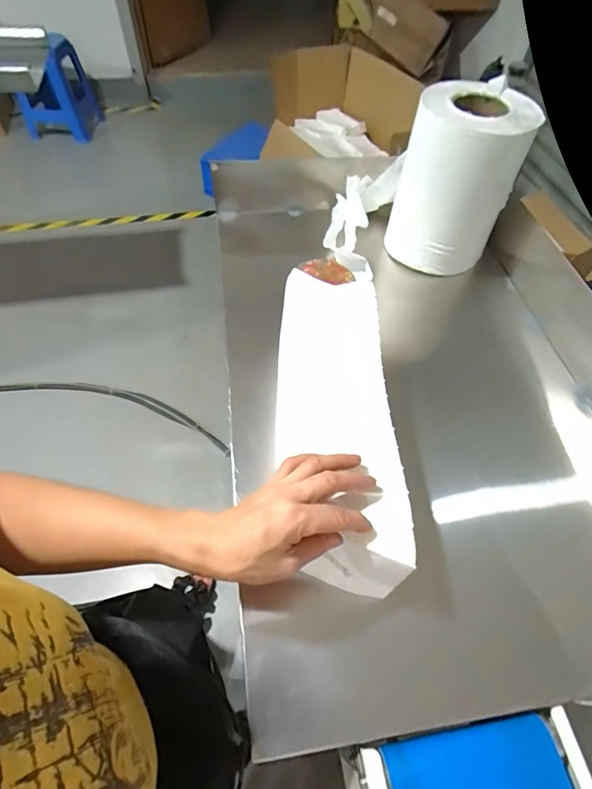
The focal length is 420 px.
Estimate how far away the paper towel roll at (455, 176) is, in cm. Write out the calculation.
Edges: (501, 75), (411, 269)
True size ≈ 34.1 cm
Apparent size = √((501 − 411)² + (269 − 75)²) = 214 px
Distance = focal length × true size / apparent size = 420 × 34.1 / 214 = 66.9 cm
